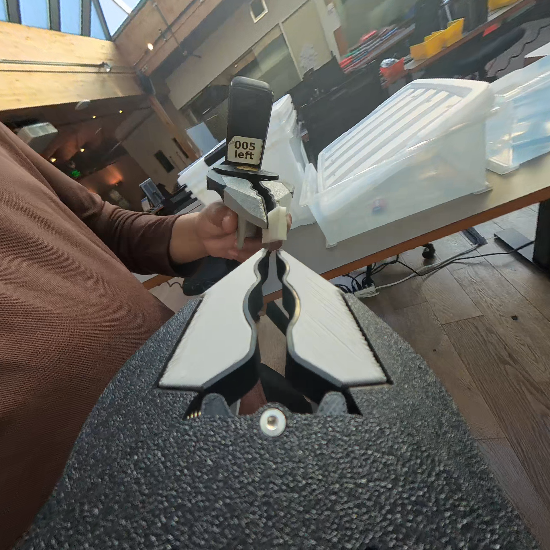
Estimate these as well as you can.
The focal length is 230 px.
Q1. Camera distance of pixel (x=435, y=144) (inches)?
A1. Around 19.1 in.

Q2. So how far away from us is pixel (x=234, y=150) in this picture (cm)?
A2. Around 27.0 cm.

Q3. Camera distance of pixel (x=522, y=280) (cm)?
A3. Around 102.8 cm.

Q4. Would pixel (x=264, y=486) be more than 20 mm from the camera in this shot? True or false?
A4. True.

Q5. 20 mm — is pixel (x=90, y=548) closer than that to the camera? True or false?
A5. False.

